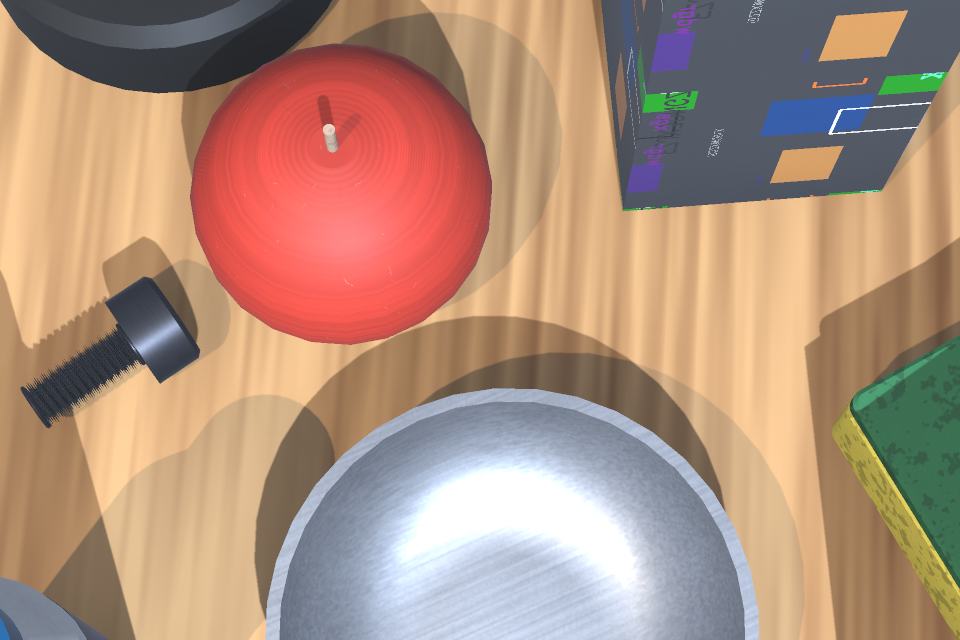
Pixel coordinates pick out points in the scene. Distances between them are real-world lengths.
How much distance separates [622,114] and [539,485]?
0.09 m

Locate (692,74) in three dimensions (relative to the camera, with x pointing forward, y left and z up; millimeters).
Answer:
(416, -43, 50)

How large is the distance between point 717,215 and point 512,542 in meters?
0.09

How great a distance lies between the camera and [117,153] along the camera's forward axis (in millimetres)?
502

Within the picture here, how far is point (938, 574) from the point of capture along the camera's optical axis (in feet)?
1.49

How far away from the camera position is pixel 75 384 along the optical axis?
1.546 ft

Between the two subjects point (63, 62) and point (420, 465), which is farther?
point (63, 62)

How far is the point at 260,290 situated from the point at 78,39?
0.08m

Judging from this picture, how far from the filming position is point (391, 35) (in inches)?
20.08

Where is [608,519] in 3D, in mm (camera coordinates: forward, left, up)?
(470, -29, -45)

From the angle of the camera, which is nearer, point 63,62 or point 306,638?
point 306,638

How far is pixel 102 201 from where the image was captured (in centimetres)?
49.8

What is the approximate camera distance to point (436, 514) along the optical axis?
0.47m

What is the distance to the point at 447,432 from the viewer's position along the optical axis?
462 mm

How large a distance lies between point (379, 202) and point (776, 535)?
0.406 ft

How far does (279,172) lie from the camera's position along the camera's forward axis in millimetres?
436

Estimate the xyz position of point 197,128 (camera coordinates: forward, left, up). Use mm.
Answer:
(504, 69, 47)

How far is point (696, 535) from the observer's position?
45.7 centimetres

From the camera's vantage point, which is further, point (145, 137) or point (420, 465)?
point (145, 137)

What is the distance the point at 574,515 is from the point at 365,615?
0.173ft
